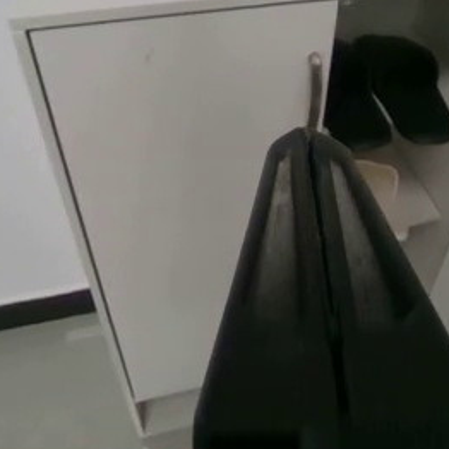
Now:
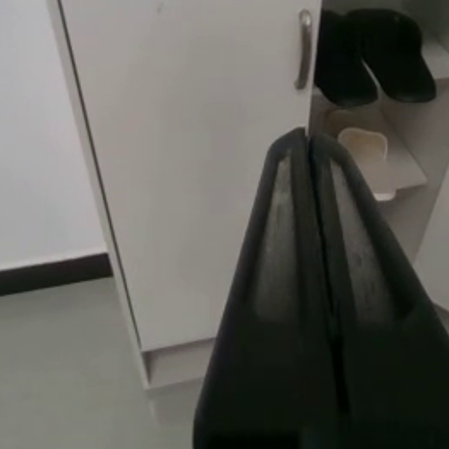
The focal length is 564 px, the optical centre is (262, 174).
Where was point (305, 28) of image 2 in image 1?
[315, 70]
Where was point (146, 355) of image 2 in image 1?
[140, 404]
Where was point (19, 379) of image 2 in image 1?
[5, 426]
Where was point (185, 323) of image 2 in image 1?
[182, 373]
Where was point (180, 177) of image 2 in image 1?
[175, 231]
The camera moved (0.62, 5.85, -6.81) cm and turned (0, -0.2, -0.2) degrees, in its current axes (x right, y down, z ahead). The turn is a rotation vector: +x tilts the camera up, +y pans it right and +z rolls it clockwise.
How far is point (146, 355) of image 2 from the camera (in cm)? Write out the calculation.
In image 1: (140, 404)
Lens distortion: small
With the camera's turn undone = (140, 404) rotated by (0, 0.2, 0.2) degrees = (141, 403)
Parallax in y = 403 − 355 = 48 px
Pixels from centre = 403 − 174 = 229 px
Depth = (focal length × move down − pixels from centre × move ahead) / parallax = (564 × 5.85 − 229 × (-6.81)) / 48 = (3299.4 − (-1559.49)) / 48 = 4858.89 / 48 = 101.2 cm
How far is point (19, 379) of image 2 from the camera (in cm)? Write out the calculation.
In image 1: (5, 426)
Lens distortion: small
With the camera's turn undone = (5, 426) rotated by (0, 0.2, 0.2) degrees = (6, 425)
Parallax in y = 425 − 379 = 46 px
Pixels from centre = 425 − 174 = 251 px
Depth = (focal length × move down − pixels from centre × move ahead) / parallax = (564 × 5.85 − 251 × (-6.81)) / 46 = (3299.4 − (-1709.31)) / 46 = 5008.71 / 46 = 108.9 cm
